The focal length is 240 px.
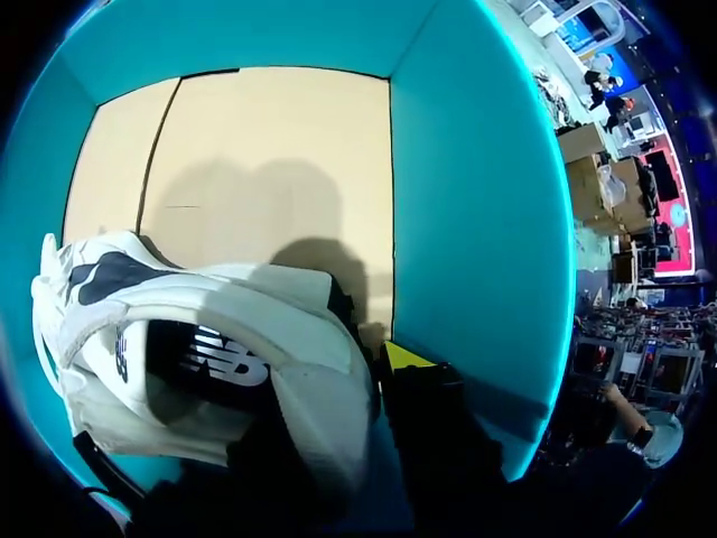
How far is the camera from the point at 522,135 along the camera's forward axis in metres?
0.06

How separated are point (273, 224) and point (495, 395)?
0.529 ft

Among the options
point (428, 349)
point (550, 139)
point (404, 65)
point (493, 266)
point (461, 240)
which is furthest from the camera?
point (404, 65)

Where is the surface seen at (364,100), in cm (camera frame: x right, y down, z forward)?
(0.1, -13.9, 17.7)

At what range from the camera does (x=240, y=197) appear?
5.89 inches

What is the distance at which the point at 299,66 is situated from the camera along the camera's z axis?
6.26 inches

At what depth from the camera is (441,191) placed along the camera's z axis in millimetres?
116

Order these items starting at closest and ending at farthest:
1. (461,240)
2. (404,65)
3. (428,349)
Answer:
(461,240)
(428,349)
(404,65)

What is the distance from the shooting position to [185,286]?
0.07 meters

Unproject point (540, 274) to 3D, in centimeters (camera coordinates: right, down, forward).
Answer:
(5.6, 0.5, 6.0)

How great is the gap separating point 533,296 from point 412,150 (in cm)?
12.2

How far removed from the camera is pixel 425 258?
0.440 ft

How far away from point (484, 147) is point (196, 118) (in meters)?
0.21

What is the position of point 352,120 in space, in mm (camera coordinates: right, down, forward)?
(-9, -114, 173)

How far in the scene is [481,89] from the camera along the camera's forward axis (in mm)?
77

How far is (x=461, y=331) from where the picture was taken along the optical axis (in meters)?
0.10

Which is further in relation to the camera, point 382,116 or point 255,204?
point 382,116

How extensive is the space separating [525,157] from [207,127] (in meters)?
0.21

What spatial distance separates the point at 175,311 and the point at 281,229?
10.2cm

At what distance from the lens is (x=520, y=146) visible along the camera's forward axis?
0.06 metres

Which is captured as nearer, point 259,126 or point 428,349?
point 428,349

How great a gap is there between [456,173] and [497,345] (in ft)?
0.26

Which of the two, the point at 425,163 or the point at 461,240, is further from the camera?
the point at 425,163
